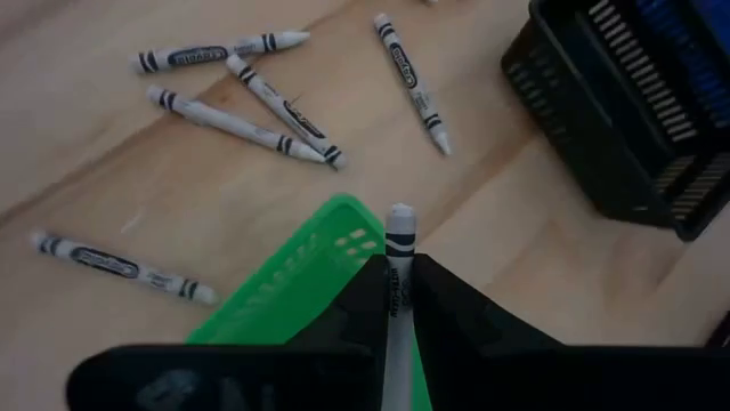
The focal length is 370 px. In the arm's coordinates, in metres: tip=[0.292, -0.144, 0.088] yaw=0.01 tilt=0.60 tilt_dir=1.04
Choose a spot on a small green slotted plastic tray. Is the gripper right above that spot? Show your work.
Small green slotted plastic tray: pixel (299, 284)
Spot straight below the gripper: (329, 270)
Gap right in the picture ≈ -0.016 m
Gap up in the picture ≈ -0.007 m
Picture right, in the arm's axes = (cos(yaw), sin(yaw)) = (cos(0.01), sin(0.01)) = (1.000, 0.010)
Picture up, in the arm's axes = (-sin(yaw), cos(yaw)) = (-0.010, 1.000)
Move = gap right × picture right + gap up × picture up = -0.016 × (1.000, 0.010) + (-0.007) × (-0.010, 1.000) = (-0.016, -0.007) m
New position = tip + move = (0.292, -0.144) + (-0.016, -0.007) = (0.276, -0.151) m
Length of the move = √((-0.016)² + (-0.007)²) = 0.017 m
Lined up (within 0.02 m)? 0.017 < 0.02, so yes
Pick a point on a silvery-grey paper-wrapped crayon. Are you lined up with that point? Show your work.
Silvery-grey paper-wrapped crayon: pixel (398, 265)
Spot straight below the gripper: (329, 270)
Gap right in the picture ≈ -0.005 m (as if seen from straight overhead; perspective puts the point's pixel right of the landing spot)
Gap up in the picture ≈ 0.003 m
Picture right, in the arm's axes = (cos(yaw), sin(yaw)) = (cos(0.01), sin(0.01)) = (1.000, 0.010)
Picture up, in the arm's axes = (-sin(yaw), cos(yaw)) = (-0.010, 1.000)
Move = gap right × picture right + gap up × picture up = -0.005 × (1.000, 0.010) + 0.003 × (-0.010, 1.000) = (-0.005, 0.003) m
New position = tip + move = (0.292, -0.144) + (-0.005, 0.003) = (0.287, -0.141) m
Length of the move = √((-0.005)² + 0.003²) = 0.006 m
Lined up (within 0.02 m)? 0.006 < 0.02, so yes
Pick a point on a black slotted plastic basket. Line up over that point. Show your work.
Black slotted plastic basket: pixel (622, 103)
Spot straight below the gripper: (329, 270)
Gap right in the picture ≈ 0.213 m
Gap up in the picture ≈ 0.120 m
Picture right, in the arm's axes = (cos(yaw), sin(yaw)) = (cos(0.01), sin(0.01)) = (1.000, 0.010)
Picture up, in the arm's axes = (-sin(yaw), cos(yaw)) = (-0.010, 1.000)
Move = gap right × picture right + gap up × picture up = 0.213 × (1.000, 0.010) + 0.120 × (-0.010, 1.000) = (0.212, 0.122) m
New position = tip + move = (0.292, -0.144) + (0.212, 0.122) = (0.504, -0.022) m
Length of the move = √(0.212² + 0.122²) = 0.245 m
Lined up already (within 0.02 m)? 0.245 ≥ 0.02, so no
